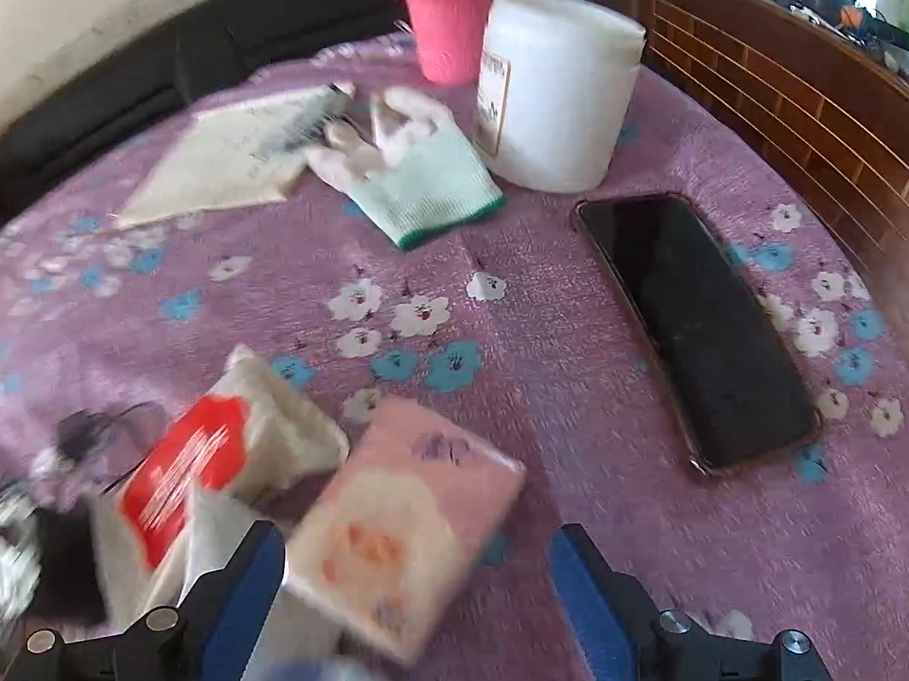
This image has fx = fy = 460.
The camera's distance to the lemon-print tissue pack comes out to 6 in.
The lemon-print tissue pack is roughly 2 in across.
